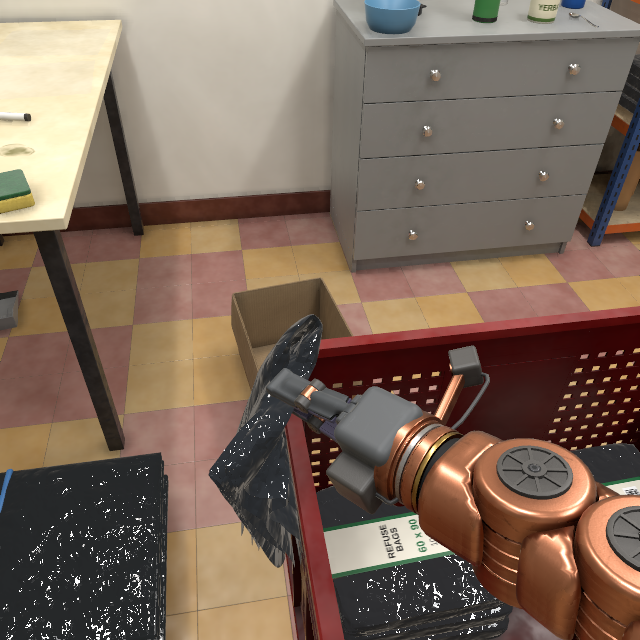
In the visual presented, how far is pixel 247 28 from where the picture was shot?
82.21 inches

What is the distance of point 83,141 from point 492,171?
1372 millimetres

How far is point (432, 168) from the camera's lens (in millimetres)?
2020

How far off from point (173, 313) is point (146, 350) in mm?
195

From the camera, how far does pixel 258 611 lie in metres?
1.311

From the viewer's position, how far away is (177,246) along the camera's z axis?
2.392m

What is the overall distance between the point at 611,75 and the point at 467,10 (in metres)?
0.511

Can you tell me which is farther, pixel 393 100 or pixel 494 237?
pixel 494 237

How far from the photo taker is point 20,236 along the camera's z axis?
2.428 meters

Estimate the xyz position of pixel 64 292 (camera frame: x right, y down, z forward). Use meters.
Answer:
(-0.547, -0.059, 1.272)

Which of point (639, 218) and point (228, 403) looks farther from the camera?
point (639, 218)

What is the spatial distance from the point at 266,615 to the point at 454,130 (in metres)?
1.525

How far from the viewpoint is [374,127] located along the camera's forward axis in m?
1.888

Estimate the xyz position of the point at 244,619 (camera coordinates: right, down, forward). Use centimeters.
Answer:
(-16.5, 65.4, 129.8)

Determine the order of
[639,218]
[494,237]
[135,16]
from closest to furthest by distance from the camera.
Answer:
1. [135,16]
2. [494,237]
3. [639,218]

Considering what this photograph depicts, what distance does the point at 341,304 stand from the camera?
213.0 centimetres

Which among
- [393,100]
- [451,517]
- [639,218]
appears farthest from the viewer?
[639,218]

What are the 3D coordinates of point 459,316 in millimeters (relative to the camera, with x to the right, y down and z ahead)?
(490, -12, 2089)

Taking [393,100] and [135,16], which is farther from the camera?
[135,16]

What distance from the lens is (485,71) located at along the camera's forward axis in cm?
183.2

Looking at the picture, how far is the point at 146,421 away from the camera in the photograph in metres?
1.710

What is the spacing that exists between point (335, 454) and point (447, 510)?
0.478 m

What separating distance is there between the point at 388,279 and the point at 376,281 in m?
0.048
